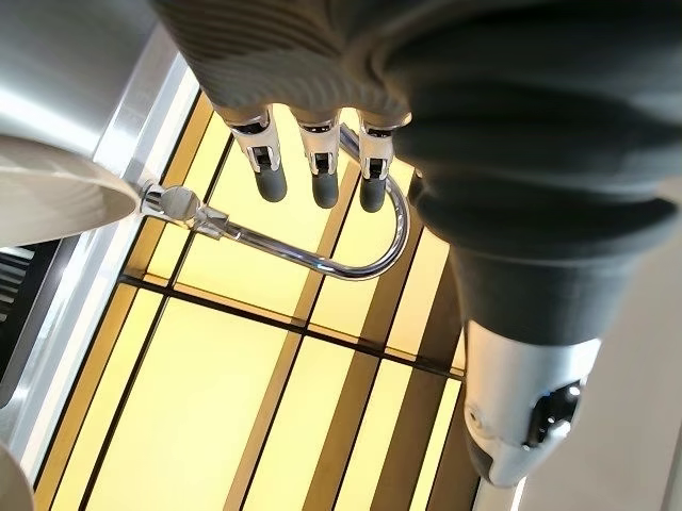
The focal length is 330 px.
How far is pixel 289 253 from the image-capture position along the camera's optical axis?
482 mm

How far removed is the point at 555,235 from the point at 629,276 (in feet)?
0.06

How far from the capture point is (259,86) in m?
0.09

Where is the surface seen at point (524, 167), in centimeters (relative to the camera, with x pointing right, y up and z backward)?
(2.7, 1.7, -5.2)

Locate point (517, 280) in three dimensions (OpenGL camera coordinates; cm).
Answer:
(3.1, -0.1, -6.2)

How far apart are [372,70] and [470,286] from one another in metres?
0.05

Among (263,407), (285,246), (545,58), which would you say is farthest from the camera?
(263,407)

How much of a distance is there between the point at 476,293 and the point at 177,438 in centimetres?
71.4

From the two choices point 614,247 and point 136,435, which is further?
point 136,435

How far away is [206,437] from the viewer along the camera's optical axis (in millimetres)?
642

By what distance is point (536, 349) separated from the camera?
66 millimetres

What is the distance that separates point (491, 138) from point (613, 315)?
4.3 cm

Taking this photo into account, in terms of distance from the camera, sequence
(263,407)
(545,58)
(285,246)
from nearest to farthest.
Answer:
(545,58) < (285,246) < (263,407)

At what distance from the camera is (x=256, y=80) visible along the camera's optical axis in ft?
0.28

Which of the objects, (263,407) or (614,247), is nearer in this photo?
(614,247)

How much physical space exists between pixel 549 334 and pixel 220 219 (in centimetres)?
45.9

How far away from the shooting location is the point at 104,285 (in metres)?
0.48

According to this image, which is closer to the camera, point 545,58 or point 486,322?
point 545,58

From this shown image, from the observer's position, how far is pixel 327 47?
6.4 cm

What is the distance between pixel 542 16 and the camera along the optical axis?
0.04m

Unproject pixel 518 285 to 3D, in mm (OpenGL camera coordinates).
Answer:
(31, -2, -62)

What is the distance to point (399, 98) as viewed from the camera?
0.204 ft

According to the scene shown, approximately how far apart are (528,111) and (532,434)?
6.6cm
